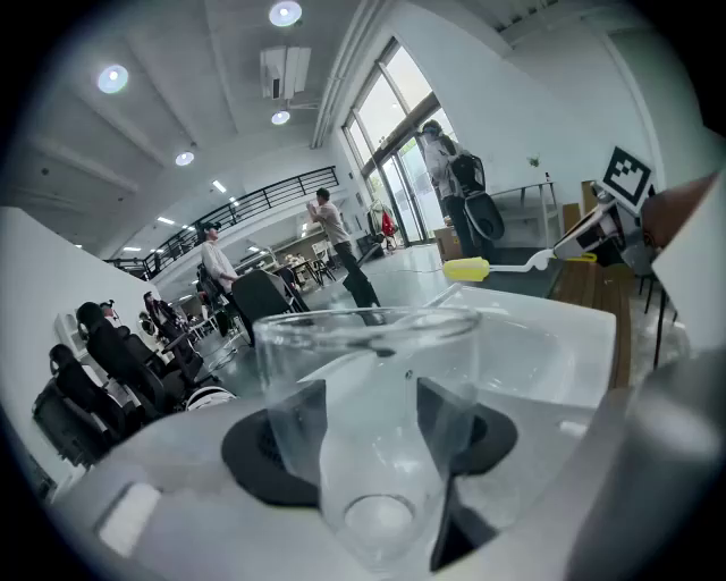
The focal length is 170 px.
Input: Assess if the spot at (419, 176) is at a larger distance from the camera than the spot at (262, 196). True or false?
Output: False.
Input: Does the camera see the spot at (254, 190) at a greater distance than the spot at (261, 274)? True or false?
Output: True.
Input: How far into the scene is the spot at (290, 169), counting from the camera in m?
Output: 4.58 m.
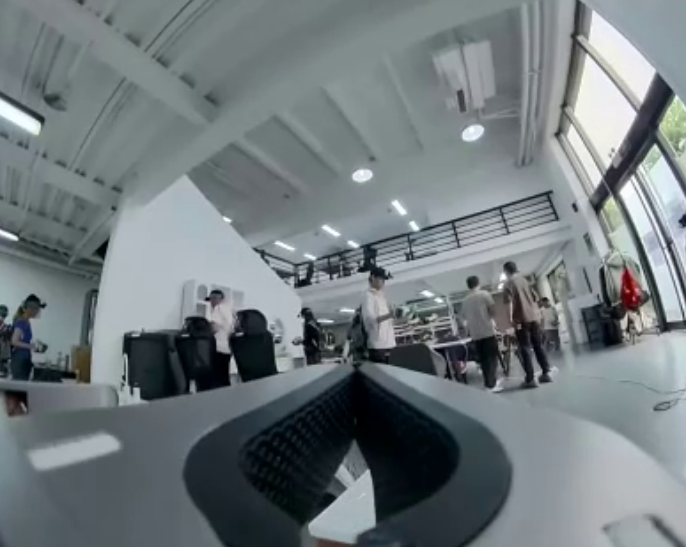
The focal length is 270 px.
Input: Assess if the spot at (592, 128) is at a larger distance from the camera than the spot at (527, 211). True or false?
Output: False.
Input: Does the camera see the spot at (397, 11) at a greater distance than the spot at (337, 156)? True or false?
Output: False.
Input: How far into the scene is the spot at (201, 271), counting from the camera in m?
Output: 3.80 m.
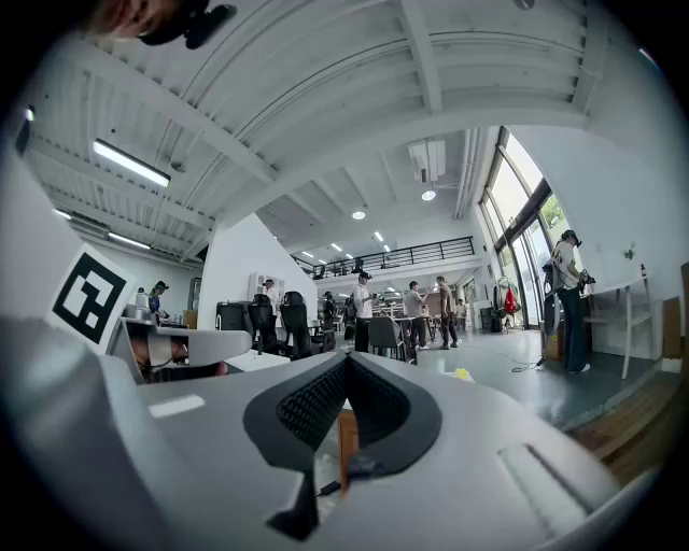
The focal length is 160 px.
Input: Assess if the spot at (484, 362) is at a larger distance from the camera than the spot at (469, 246). True or false?
Output: False.
Input: Does the camera see the spot at (466, 173) at a greater distance than the spot at (252, 197)? True or false?
Output: True.
Input: How far into the scene is the spot at (287, 144), counting from the camera in m?
Output: 1.41 m.
